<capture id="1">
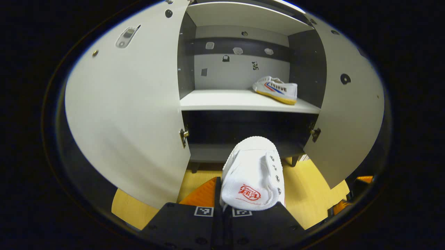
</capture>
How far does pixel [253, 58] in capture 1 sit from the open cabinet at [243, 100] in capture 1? around 32.1 centimeters
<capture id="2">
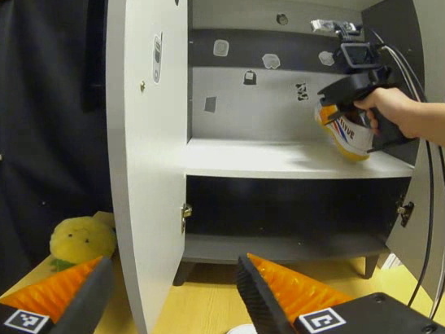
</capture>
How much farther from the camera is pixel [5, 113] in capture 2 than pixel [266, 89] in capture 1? 28.0 centimeters
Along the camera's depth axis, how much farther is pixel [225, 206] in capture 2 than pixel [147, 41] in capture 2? around 48.7 centimeters
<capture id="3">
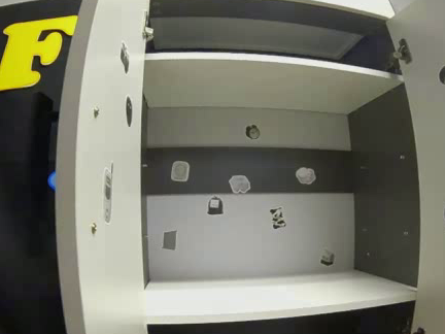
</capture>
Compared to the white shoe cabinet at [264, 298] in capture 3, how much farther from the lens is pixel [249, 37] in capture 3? around 25.9 centimeters
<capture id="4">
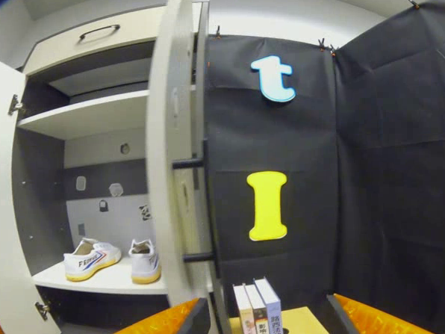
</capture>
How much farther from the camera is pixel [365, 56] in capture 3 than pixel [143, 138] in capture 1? 54.6 centimeters
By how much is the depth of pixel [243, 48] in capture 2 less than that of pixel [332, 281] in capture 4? 27.4 centimeters
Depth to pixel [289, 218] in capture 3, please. around 72.5 centimeters
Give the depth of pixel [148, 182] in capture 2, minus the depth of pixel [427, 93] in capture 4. -27.9 centimeters
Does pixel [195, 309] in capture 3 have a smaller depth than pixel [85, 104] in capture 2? yes
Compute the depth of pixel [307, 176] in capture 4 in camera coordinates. around 93.8 centimeters
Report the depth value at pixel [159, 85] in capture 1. around 16.4 centimeters
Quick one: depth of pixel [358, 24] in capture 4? around 112.5 centimeters
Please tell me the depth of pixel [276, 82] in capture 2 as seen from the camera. around 63.7 centimeters
